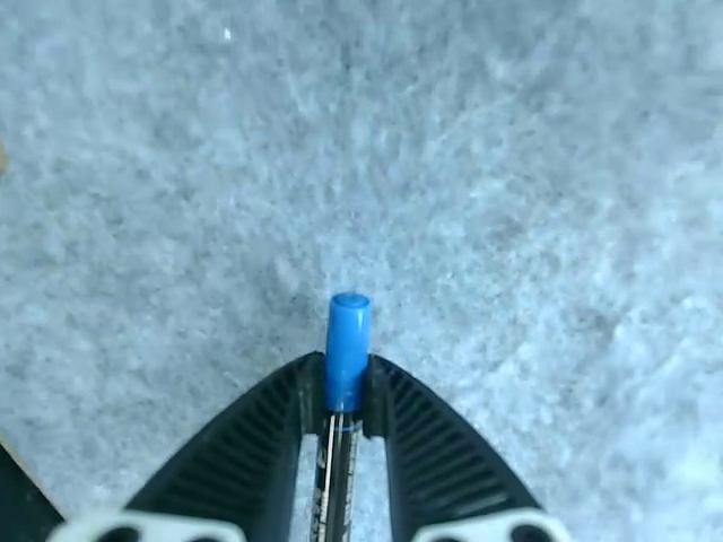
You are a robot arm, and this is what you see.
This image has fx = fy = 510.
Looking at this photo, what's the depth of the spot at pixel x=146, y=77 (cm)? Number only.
10.6
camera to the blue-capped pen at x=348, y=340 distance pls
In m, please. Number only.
0.112
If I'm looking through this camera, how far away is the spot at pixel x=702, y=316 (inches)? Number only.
5.0
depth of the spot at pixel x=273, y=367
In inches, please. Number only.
5.3
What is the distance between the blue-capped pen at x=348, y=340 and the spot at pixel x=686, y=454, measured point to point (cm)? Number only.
10.4
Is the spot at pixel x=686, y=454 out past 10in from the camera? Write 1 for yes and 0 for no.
0
